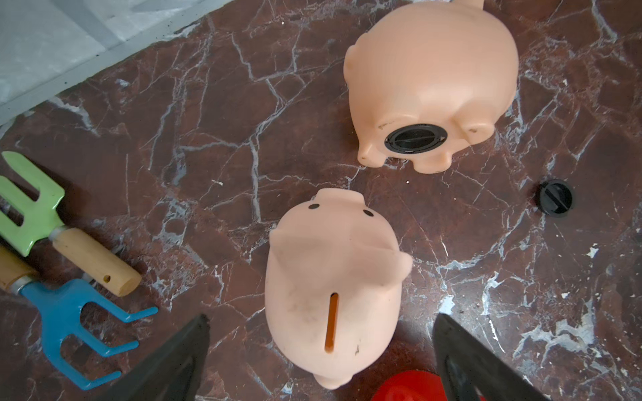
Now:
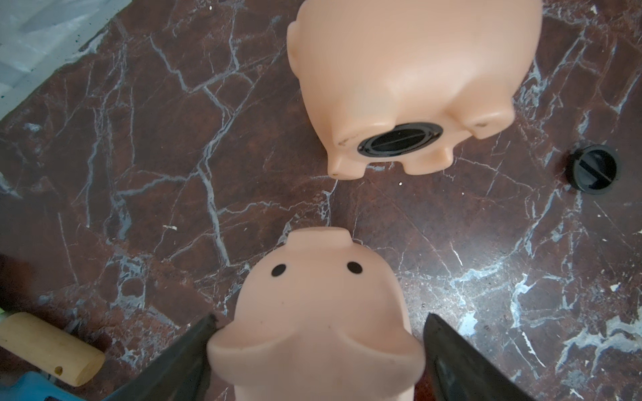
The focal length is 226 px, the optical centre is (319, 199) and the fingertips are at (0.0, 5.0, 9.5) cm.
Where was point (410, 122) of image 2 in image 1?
[427, 123]
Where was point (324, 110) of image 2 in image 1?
[369, 105]
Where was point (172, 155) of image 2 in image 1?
[230, 125]
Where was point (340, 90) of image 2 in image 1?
[387, 89]
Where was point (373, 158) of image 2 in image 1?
[393, 152]
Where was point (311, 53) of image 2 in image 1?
[368, 64]
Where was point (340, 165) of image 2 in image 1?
[369, 151]
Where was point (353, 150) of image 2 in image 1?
[381, 141]
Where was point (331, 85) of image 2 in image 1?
[380, 88]
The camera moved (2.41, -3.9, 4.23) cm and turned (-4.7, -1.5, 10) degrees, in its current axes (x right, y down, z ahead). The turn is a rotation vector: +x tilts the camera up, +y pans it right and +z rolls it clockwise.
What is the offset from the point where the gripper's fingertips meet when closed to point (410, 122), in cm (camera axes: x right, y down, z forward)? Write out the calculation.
Same point in image 1: (427, 123)
Lens distortion: small
Without the rotation = (427, 123) rotated by (4.7, 1.5, -10) degrees = (421, 81)
Shift in y = 81 - 122 = -41 px
Pixels from centre = 81 - 199 = -118 px
Depth = (focal length * move down - pixels from centre * move ahead) / shift = (226 * (-3.9) - (-118) * 4.23) / (-41) = (-881.4 - (-499.14)) / (-41) = -382.26 / (-41) = 9.3 cm
Right of the camera: about 3.7 cm
Down from the camera: about -3.0 cm
From the fingertips = (right, down, depth) - fingertips = (3.7, -3.0, 9.3) - (0.0, 5.0, 9.5) = (3.7, -8.0, -0.2) cm
Would the fingertips close on that exact spot? no
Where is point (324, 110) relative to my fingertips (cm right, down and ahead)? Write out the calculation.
Same point in image 1: (369, 105)
Lens distortion: small, but non-square pixels can throw off triangulation
Depth: about 10.2 cm
Right of the camera: about 0.2 cm
Down from the camera: about -3.8 cm
From the fingertips = (right, down, depth) - fingertips = (0.2, -3.8, 10.2) - (0.0, 5.0, 9.5) = (0.2, -8.8, 0.7) cm
Would the fingertips close on that exact spot? no
